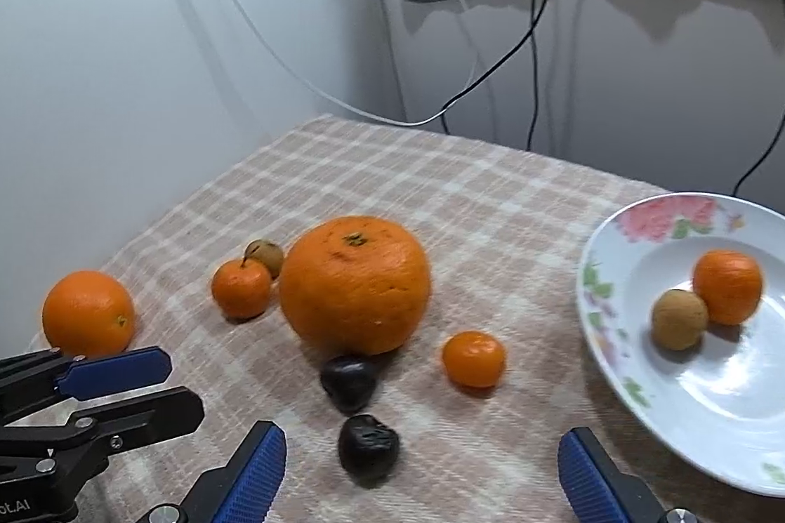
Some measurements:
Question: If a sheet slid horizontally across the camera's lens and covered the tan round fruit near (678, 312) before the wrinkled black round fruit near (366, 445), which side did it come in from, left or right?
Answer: right

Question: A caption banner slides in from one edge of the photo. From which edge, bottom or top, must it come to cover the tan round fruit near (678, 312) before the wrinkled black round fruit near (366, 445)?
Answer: top

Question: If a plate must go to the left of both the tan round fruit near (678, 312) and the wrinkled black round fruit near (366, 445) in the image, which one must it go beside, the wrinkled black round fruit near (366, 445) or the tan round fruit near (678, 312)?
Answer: the wrinkled black round fruit

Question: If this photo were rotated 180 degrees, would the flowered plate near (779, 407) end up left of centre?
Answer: yes

